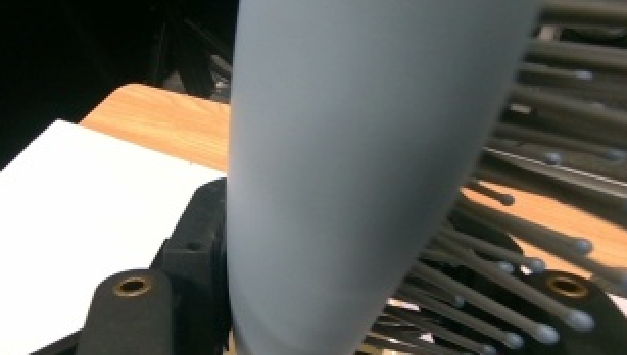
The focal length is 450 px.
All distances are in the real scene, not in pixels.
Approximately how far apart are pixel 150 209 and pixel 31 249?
0.107 metres

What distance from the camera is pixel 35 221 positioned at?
0.385 meters

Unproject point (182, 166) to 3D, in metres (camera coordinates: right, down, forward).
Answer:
(-0.122, -0.010, 0.406)

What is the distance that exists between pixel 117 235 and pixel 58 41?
964 millimetres

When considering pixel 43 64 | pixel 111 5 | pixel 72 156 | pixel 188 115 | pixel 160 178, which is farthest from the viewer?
pixel 111 5

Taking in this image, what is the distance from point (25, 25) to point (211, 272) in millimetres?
1196

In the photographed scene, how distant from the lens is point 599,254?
1.039ft

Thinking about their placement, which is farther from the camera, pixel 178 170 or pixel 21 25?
pixel 21 25

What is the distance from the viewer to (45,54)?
1.074 meters

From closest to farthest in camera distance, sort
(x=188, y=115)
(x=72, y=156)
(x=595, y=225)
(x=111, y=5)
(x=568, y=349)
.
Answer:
(x=568, y=349) → (x=595, y=225) → (x=72, y=156) → (x=188, y=115) → (x=111, y=5)

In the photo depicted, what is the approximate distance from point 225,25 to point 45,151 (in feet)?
3.821

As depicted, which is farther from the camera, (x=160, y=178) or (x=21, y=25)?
(x=21, y=25)

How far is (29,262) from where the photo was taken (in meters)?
0.354

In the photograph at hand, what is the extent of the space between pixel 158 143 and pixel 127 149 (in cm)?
3.8

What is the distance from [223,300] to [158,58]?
146.8 centimetres

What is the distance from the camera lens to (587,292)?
70mm

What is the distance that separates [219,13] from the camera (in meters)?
1.488

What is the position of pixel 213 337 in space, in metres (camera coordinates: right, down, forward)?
(-0.018, 0.029, 0.077)

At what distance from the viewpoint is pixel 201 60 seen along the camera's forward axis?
1488mm

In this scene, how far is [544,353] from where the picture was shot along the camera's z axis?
0.064 m

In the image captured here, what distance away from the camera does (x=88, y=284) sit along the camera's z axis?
0.332 metres

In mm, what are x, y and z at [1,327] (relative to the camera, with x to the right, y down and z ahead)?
(-238, 114, 317)

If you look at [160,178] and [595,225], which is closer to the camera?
[595,225]
